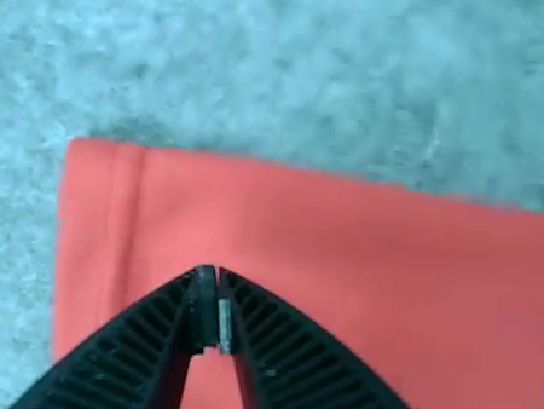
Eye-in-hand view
Depth-wise, how much farther is pixel (420, 21) than pixel (127, 364)?
(A) 0.04 m (B) 0.02 m (C) 0.08 m (D) 0.01 m
Answer: (A)
At what distance from the camera does pixel (378, 303) appear?
(A) 0.10 m (B) 0.23 m (C) 0.15 m
Answer: (C)
How far is the red shirt seen at (408, 270) from where the picture was taken?
(A) 0.28 m (B) 0.04 m (C) 0.15 m (D) 0.08 m
Answer: (C)
What's the straight distance from pixel (524, 111) over to the red shirt seen at (408, 270)?
(A) 0.18 m (B) 0.09 m (C) 0.05 m
Answer: (C)
Give me the range from the camera to pixel (247, 196).
(A) 0.22 m (B) 0.14 m
Answer: (B)
Can you tell if pixel (272, 258) is more than 0.27 m away from the camera?
(A) Yes (B) No
Answer: (B)
What distance separates pixel (524, 111) from the camera?
(A) 0.55 m (B) 0.28 m (C) 1.08 m (D) 0.15 m
Answer: (D)
